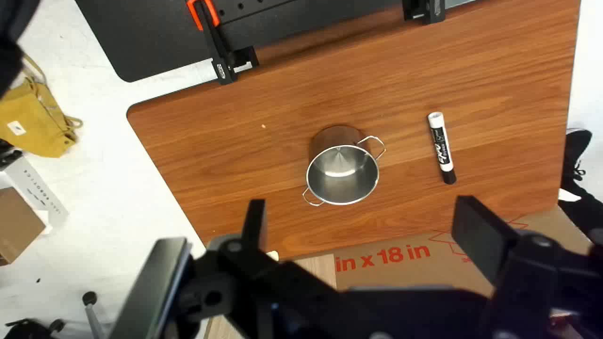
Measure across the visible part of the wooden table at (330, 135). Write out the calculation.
Real size ≈ 60.7 cm
Opposite edges: (156, 165), (568, 95)
Size in the image = √((568 − 156)² + (165 − 95)²) = 418 px
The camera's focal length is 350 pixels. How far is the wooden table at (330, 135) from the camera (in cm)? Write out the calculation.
Distance from the camera = focal length × real size / size in the image = 350 × 60.7 / 418 = 50.8 cm
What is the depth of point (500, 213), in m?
0.59
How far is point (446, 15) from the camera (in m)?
0.42
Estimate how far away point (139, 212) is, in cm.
163.2
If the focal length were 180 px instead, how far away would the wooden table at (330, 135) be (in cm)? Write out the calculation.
Distance from the camera = focal length × real size / size in the image = 180 × 60.7 / 418 = 26.1 cm
